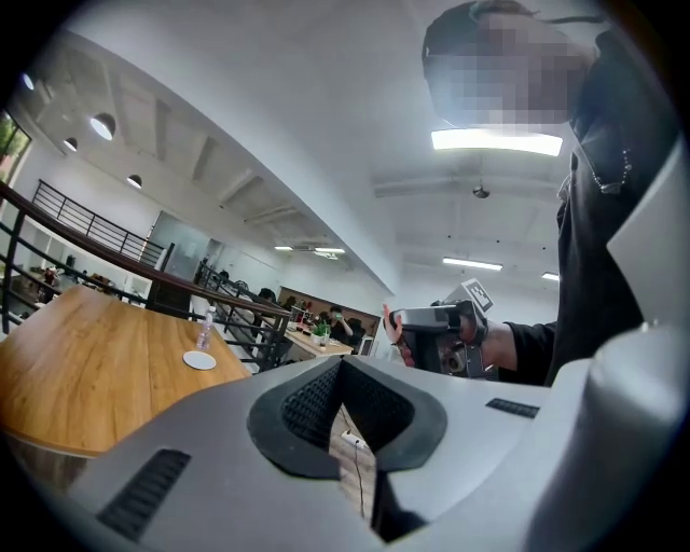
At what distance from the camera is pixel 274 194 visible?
12.319ft

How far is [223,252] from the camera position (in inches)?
214.77

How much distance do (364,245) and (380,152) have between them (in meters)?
1.40

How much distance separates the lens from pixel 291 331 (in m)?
1.93

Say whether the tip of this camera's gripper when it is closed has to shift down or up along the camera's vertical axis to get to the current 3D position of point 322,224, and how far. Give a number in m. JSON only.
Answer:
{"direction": "up", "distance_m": 0.641}

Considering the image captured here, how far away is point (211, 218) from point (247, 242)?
1.64 metres

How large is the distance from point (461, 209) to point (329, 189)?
216.8 centimetres

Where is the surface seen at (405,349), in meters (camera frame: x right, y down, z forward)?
(0.094, 0.111, 0.220)

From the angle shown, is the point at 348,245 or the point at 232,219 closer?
the point at 348,245

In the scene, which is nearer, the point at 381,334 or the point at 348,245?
the point at 348,245

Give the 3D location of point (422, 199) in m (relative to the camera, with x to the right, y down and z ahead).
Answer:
(1.338, -1.269, 2.440)

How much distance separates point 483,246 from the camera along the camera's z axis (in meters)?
2.68

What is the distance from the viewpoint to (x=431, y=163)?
1.80 metres

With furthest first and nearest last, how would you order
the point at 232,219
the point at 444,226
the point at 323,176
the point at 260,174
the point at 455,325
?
1. the point at 232,219
2. the point at 444,226
3. the point at 323,176
4. the point at 260,174
5. the point at 455,325

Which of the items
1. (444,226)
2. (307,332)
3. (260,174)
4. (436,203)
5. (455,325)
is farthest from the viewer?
(444,226)

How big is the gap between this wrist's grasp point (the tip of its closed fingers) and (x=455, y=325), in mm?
175

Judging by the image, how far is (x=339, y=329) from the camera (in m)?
2.54

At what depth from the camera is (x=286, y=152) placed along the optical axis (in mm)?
1271

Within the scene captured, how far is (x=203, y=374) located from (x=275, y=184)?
1517mm

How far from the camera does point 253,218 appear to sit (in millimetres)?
5095

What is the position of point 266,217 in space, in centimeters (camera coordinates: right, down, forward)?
(-238.5, -183.2, 470.8)

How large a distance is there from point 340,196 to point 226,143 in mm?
1384

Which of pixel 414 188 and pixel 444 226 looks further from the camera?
pixel 444 226

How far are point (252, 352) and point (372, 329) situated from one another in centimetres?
319.0

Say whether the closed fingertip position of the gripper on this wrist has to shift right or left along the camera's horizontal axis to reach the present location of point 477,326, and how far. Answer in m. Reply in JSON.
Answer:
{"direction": "right", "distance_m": 0.173}

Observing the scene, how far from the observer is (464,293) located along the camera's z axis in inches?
8.56

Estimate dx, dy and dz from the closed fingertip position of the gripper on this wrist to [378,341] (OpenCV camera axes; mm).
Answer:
(961, 1709, 3996)
